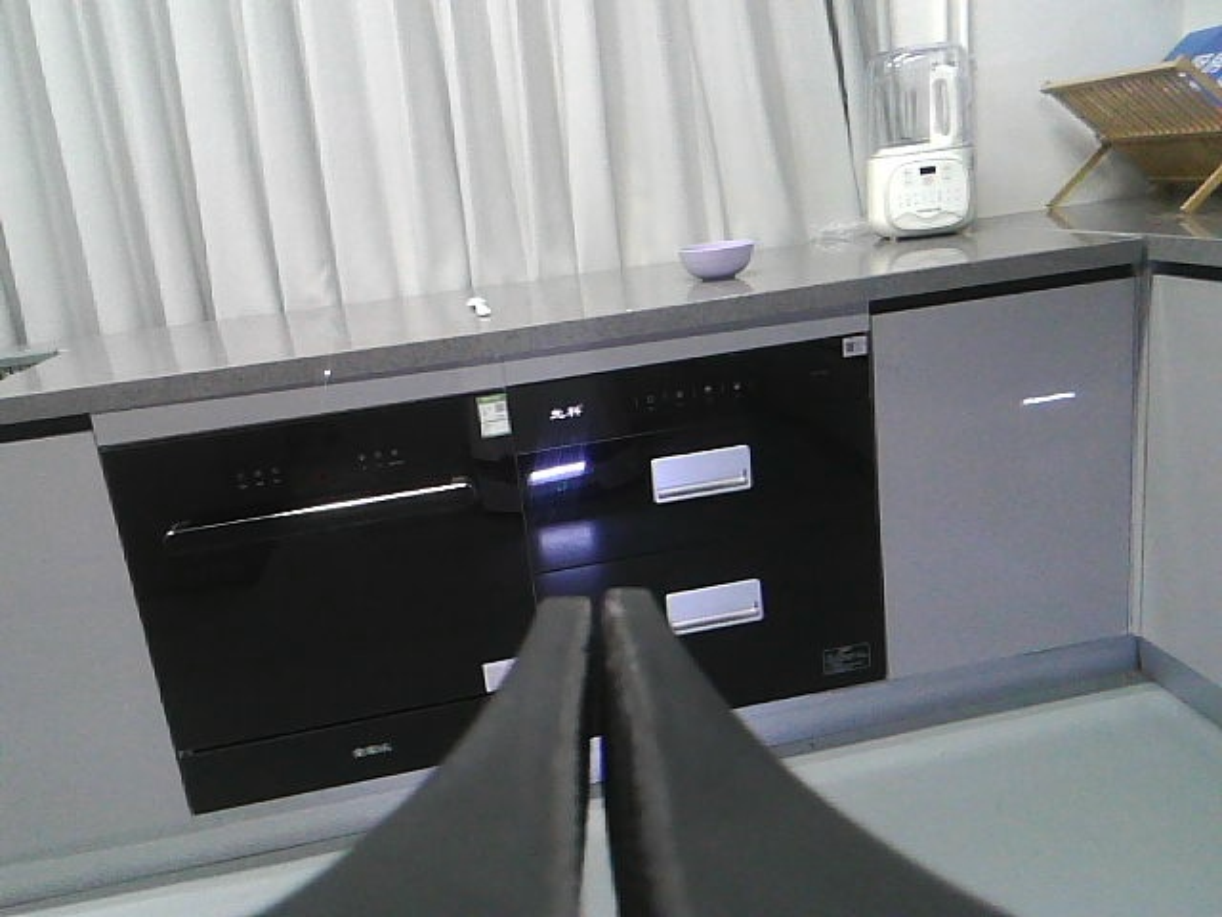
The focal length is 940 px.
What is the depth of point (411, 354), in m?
1.395
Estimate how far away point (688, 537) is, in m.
1.547
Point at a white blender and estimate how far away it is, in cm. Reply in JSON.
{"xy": [915, 144], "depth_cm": 187.4}
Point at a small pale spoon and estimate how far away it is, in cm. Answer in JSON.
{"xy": [476, 306], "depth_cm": 164.2}
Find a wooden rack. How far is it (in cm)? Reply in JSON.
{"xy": [1146, 123], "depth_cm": 190.9}
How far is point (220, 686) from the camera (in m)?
1.464
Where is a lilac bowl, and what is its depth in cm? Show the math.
Pixel: (716, 256)
Opposite edges: (682, 261), (749, 261)
Size in pixels = 749 − 682 = 67 px
True size ≈ 11.4 cm
Distance = focal length × true size ÷ size in pixels = 940 × 11.4 ÷ 67 = 159.9 cm
